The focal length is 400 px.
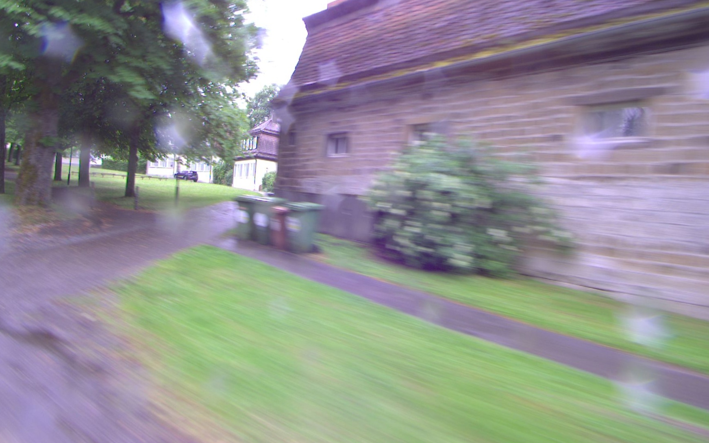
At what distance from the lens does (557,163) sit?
7657 mm

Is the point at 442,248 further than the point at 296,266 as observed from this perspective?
No

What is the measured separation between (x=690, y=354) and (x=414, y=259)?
4301mm

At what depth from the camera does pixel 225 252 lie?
8.26 m

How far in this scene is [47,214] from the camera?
1031cm

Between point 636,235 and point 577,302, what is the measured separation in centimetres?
168

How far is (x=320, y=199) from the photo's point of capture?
11.3 m

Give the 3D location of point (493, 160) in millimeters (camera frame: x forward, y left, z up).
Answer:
(7514, -2595, 1104)

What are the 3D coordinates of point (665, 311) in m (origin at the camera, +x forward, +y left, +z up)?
(6.43, -4.98, -1.39)

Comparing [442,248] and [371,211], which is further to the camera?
[371,211]

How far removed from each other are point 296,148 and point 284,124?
1182 mm

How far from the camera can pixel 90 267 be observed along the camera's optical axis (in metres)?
6.84

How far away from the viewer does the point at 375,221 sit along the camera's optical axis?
9.95 m

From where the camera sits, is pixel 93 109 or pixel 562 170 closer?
pixel 562 170

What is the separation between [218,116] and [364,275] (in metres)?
14.3

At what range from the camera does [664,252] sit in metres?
6.51

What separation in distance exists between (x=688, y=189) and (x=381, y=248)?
569cm

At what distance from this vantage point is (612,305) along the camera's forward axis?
6361 millimetres

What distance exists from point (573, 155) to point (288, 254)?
595 centimetres

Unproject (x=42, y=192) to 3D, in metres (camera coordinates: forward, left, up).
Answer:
(10.52, 8.19, 0.74)

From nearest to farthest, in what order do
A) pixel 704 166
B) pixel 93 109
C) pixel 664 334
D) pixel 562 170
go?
pixel 664 334, pixel 704 166, pixel 562 170, pixel 93 109

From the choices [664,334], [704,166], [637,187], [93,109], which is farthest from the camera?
[93,109]

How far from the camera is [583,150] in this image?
289 inches
